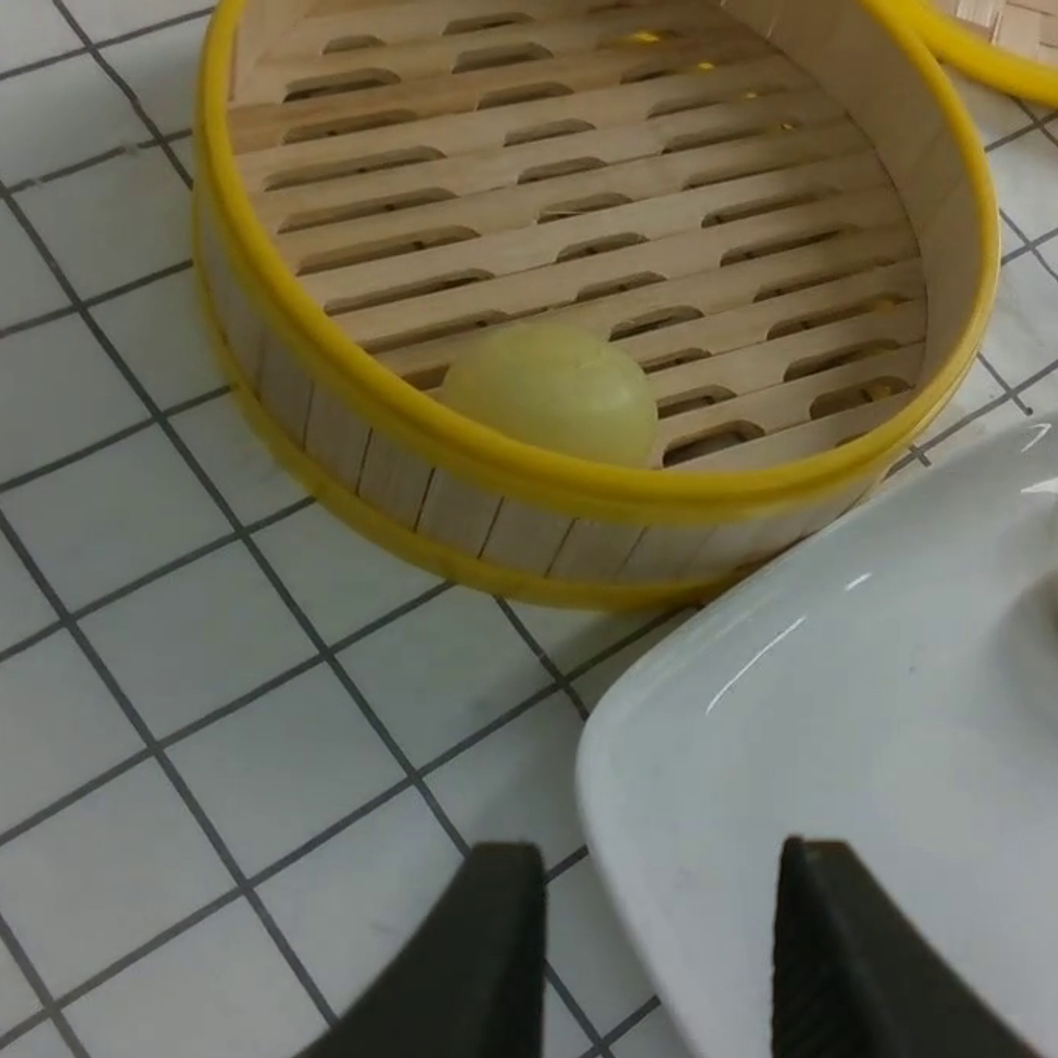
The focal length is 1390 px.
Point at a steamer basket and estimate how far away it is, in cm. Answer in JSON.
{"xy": [665, 172], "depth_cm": 41.9}
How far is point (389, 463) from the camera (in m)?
0.339
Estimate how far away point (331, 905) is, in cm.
33.0
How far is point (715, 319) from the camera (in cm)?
40.0
